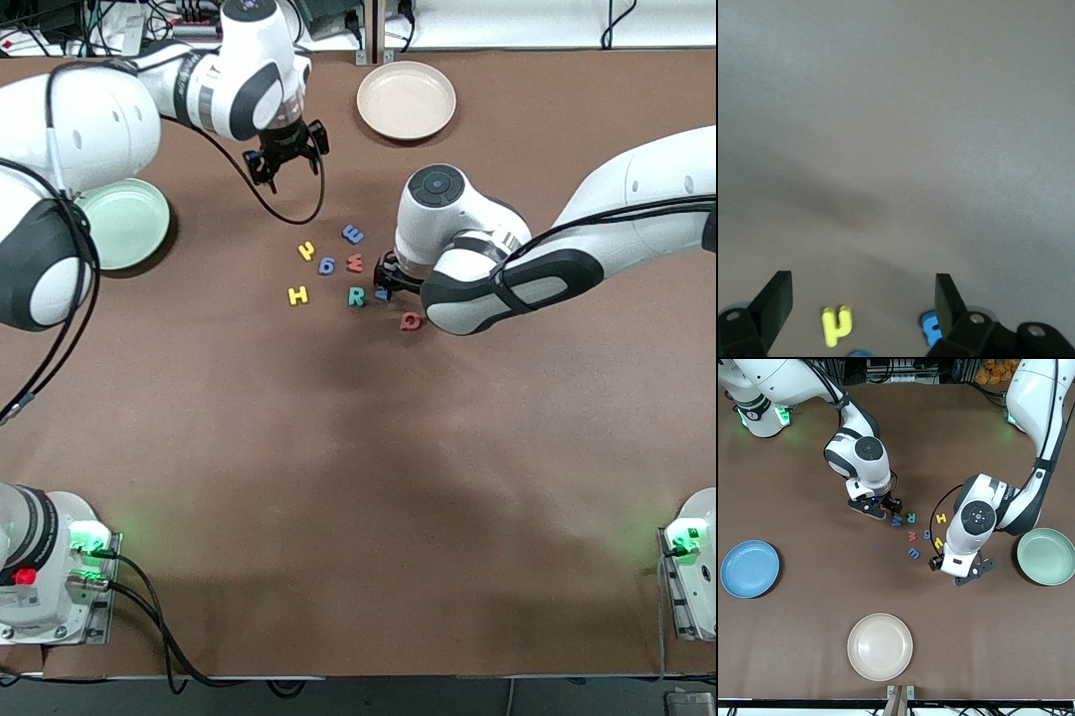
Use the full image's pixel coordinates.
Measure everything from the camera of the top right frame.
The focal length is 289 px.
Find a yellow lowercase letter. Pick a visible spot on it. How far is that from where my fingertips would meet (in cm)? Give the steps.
Where the fingertips would meet: at (863, 290), depth: about 16.4 cm
Yellow lowercase letter: at (836, 325), depth: about 25.1 cm
Ahead = object depth - fingertip depth = 25.1 - 16.4 = 8.7 cm
Right of the fingertips: about -2.9 cm
Down from the fingertips: about 6.4 cm
Total distance = sqrt(ahead^2 + right^2 + down^2) = sqrt(8.7^2 + (-2.9)^2 + 6.4^2) = 11.2 cm
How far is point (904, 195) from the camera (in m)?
0.236
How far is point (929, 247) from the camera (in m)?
0.244
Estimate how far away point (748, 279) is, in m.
0.246
